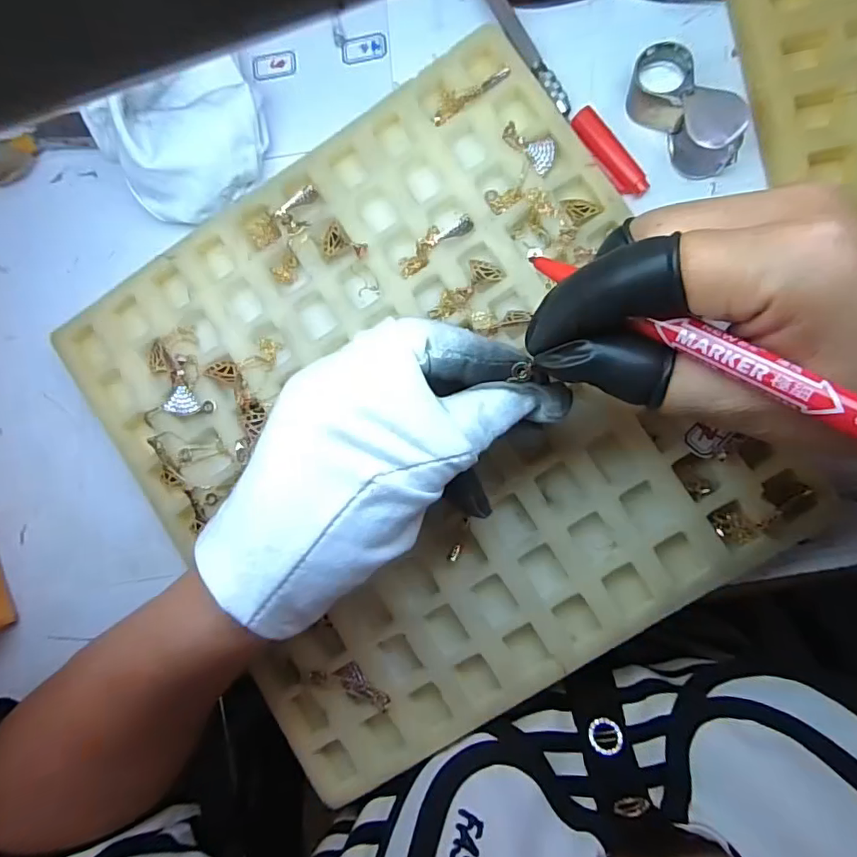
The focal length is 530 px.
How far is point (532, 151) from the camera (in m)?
0.231
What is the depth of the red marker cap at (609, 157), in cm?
24.1
